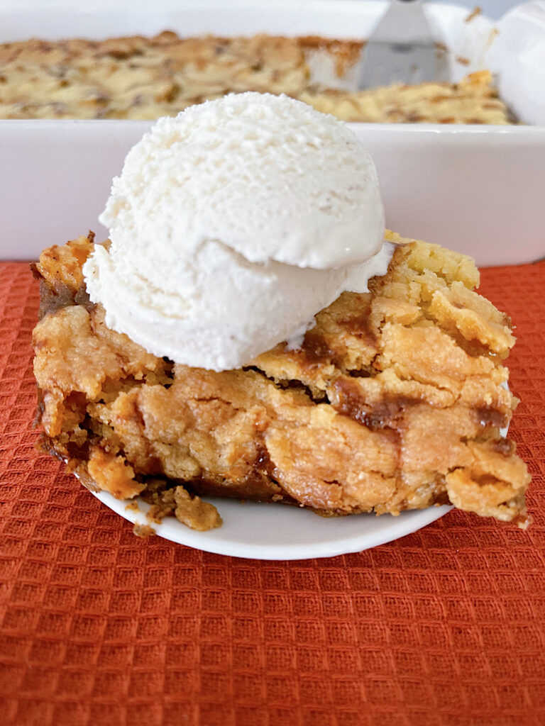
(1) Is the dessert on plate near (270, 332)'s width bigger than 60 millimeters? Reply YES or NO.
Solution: YES.
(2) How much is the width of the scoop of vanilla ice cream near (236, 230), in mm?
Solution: Close to 65 millimeters.
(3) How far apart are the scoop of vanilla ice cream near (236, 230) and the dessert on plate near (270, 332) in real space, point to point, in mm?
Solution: 24 millimeters
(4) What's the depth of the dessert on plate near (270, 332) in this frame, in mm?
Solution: Maybe 205 millimeters.
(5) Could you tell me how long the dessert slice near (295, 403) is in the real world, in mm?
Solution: Around 103 millimeters long.
